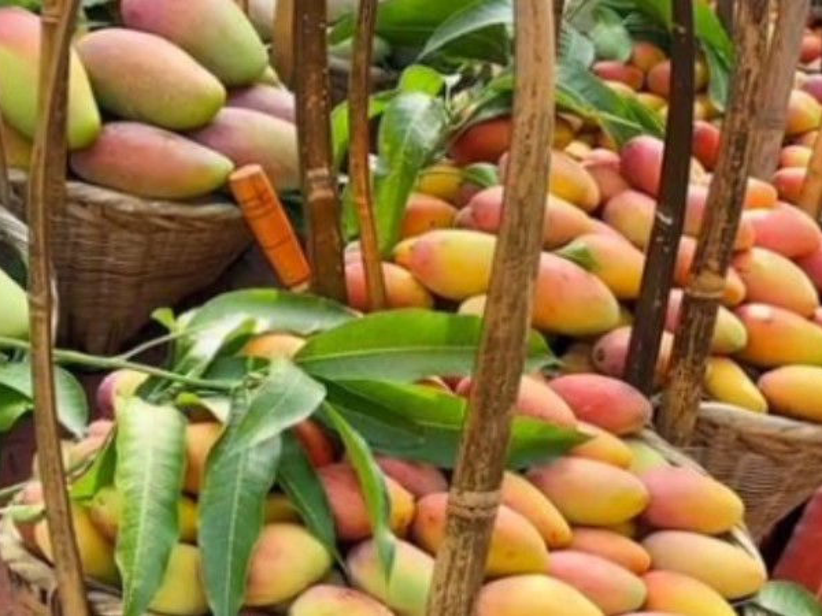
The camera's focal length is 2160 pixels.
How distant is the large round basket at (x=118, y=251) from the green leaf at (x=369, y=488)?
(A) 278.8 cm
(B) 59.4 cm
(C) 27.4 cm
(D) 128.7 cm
(B) 59.4 cm
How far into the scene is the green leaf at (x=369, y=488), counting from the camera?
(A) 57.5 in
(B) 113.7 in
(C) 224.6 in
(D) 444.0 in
(A) 57.5 in
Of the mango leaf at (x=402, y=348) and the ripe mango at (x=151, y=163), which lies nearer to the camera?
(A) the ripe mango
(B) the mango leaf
(B) the mango leaf
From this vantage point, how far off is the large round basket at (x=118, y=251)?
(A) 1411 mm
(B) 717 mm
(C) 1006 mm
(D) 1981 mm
(D) 1981 mm
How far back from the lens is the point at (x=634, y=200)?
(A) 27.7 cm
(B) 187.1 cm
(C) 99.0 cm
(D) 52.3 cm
(B) 187.1 cm
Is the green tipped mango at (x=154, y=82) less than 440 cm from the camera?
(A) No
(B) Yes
(B) Yes
